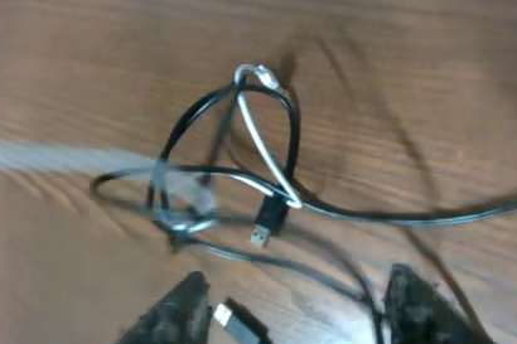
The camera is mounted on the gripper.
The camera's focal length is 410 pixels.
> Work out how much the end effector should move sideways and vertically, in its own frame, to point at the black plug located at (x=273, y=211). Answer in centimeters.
1.1 cm left / 7.5 cm down
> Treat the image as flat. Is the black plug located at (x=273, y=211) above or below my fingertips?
above
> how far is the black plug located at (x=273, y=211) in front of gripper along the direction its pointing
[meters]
0.170 m
